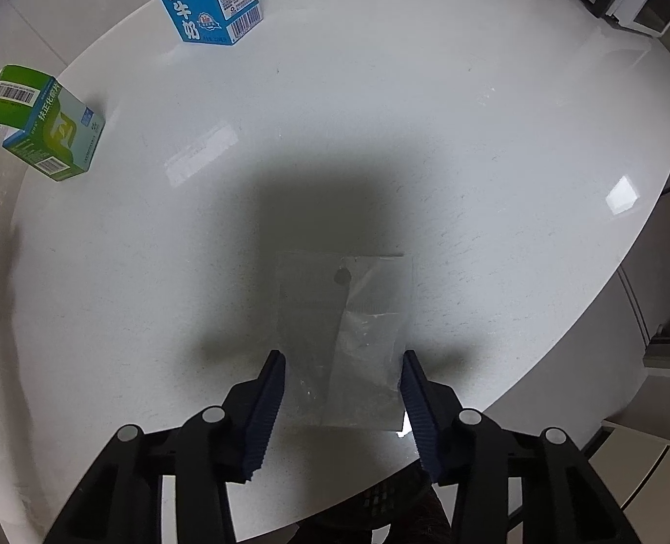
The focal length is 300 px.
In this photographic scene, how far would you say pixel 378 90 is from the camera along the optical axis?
0.154m

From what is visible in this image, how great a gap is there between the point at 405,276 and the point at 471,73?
0.151m

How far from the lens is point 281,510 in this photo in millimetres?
117

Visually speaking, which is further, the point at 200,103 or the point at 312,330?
the point at 200,103

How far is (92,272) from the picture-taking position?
0.146m

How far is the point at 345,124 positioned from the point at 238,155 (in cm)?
6.1

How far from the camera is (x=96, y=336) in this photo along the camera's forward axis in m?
0.138

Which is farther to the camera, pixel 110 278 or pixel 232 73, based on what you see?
pixel 232 73

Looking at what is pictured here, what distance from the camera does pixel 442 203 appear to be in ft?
0.458

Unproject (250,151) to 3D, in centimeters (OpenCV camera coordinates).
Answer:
(-4.6, -6.6, 15.1)

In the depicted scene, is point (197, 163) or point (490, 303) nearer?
point (490, 303)

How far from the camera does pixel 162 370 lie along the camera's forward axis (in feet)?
0.437

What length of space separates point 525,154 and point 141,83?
0.288m

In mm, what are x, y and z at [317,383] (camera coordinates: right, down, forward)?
(-8, 50, 128)

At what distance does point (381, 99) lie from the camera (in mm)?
153

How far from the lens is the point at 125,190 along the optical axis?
15.4 centimetres

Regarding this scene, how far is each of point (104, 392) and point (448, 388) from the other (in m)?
0.188
